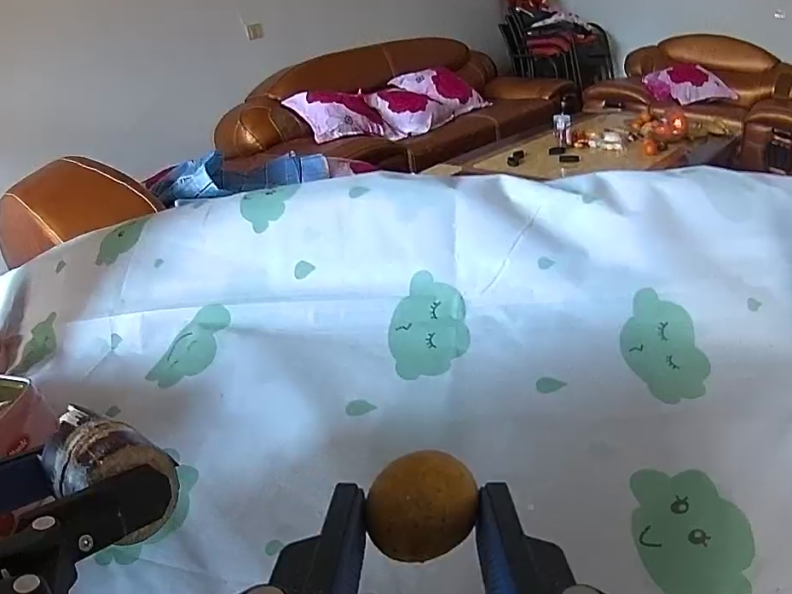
Prompt: For this image, determine the depth of the small round yellow-brown fruit at (421, 498). Report lengths in cm. Just the number.
Response: 11.0

Prompt: I need the width of the small round yellow-brown fruit at (421, 498). Report lengths in cm. Just the number.
Response: 2.4

